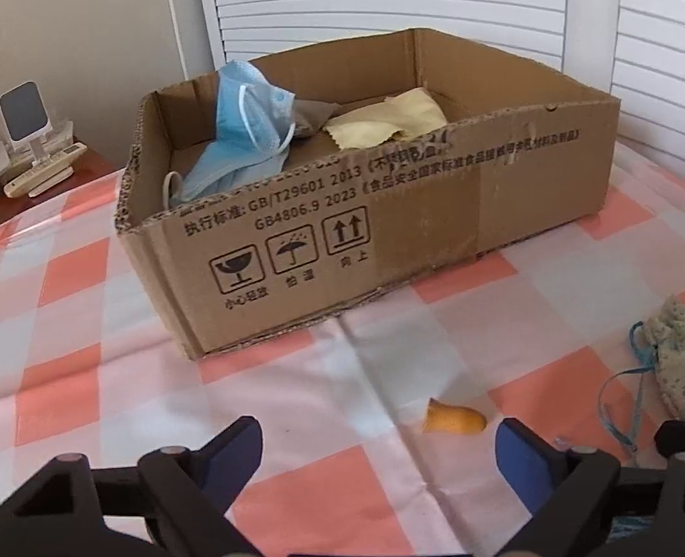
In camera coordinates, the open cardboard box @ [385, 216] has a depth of 21 cm.
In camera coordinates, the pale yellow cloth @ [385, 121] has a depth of 32 cm.
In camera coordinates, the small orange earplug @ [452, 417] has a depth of 17 cm.
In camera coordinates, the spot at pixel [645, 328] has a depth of 19 cm.
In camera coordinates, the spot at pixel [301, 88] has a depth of 40 cm.
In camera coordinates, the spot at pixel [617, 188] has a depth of 28 cm.
